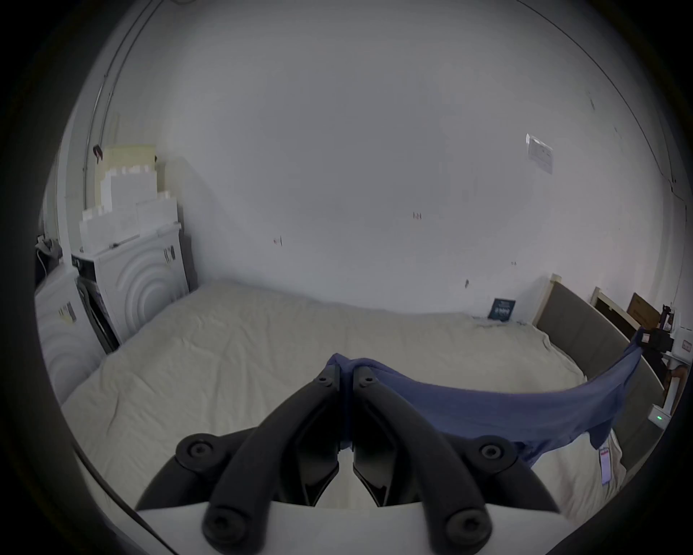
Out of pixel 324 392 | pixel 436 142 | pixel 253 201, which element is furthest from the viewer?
pixel 253 201

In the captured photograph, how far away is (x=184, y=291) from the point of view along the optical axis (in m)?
0.958

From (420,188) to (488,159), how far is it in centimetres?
38.5

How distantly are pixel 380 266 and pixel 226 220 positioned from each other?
0.841 metres

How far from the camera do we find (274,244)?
96.8cm

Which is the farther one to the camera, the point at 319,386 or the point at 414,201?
the point at 414,201

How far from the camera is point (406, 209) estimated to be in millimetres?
842

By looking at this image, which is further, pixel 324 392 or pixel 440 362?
pixel 440 362

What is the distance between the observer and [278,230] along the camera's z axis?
3.081 feet

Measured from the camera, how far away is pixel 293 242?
37.56 inches

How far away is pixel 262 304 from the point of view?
890 mm

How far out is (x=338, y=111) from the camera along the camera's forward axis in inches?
27.26

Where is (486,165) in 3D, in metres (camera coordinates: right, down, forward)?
(0.643, -0.520, 0.707)

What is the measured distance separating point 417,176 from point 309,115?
54.7 centimetres

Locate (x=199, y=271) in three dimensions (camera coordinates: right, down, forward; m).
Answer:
(-0.945, -0.040, 1.090)

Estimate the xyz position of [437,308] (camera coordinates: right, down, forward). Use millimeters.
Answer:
(474, 157, 1006)

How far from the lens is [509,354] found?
0.674 m

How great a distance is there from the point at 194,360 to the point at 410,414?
0.732 metres

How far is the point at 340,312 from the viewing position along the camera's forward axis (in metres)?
0.927

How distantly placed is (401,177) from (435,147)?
20.8 centimetres

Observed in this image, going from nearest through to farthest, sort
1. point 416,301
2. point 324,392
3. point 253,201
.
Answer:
point 324,392 < point 253,201 < point 416,301

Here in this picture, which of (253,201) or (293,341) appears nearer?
(293,341)

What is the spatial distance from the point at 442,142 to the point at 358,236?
581mm
